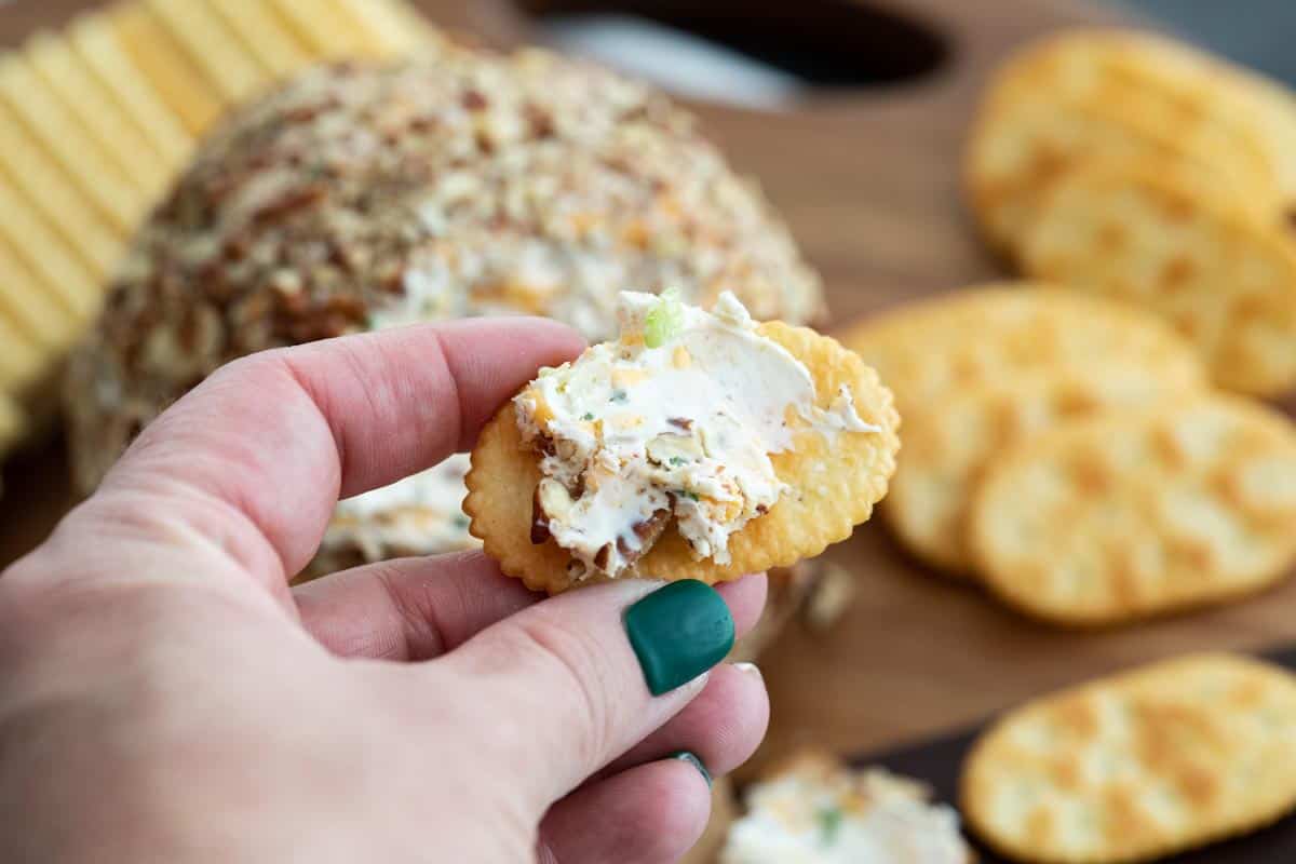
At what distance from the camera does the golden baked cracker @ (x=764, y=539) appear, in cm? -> 28.0 centimeters
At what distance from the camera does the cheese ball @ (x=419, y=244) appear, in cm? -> 39.4 centimeters
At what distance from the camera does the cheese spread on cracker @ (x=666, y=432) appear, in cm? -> 27.2 centimeters
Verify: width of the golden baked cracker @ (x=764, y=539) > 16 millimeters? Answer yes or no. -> yes
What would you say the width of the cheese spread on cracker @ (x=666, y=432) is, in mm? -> 39 millimeters
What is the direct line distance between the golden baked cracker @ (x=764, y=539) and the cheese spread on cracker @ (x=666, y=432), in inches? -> 0.8 inches
